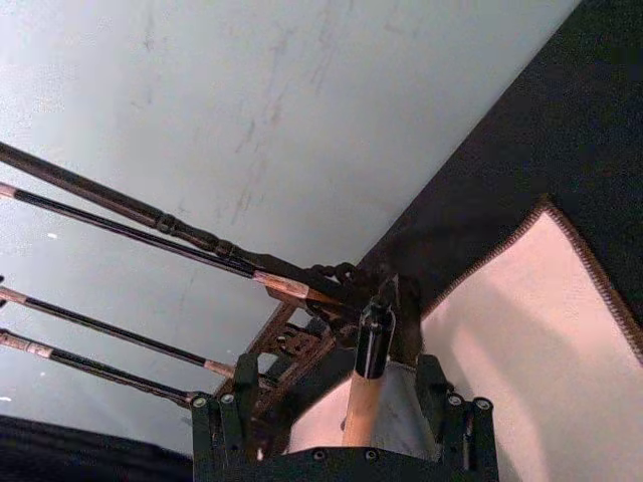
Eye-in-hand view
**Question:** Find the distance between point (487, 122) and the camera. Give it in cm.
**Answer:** 33.6 cm

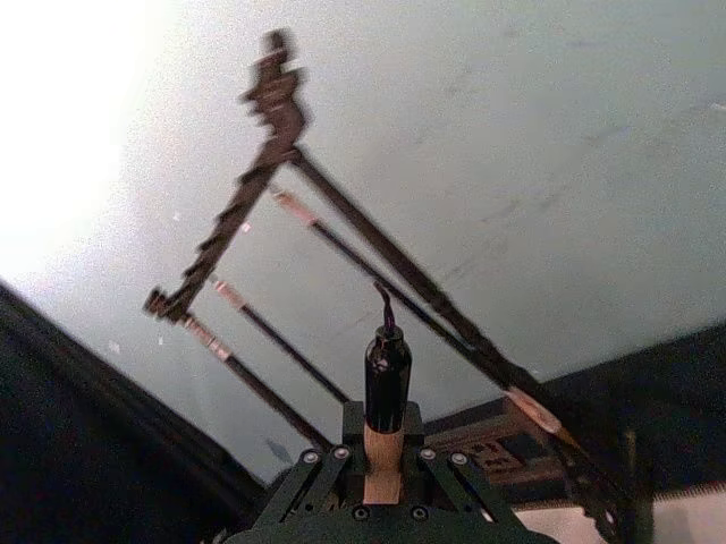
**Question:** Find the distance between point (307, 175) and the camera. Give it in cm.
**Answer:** 25.4 cm

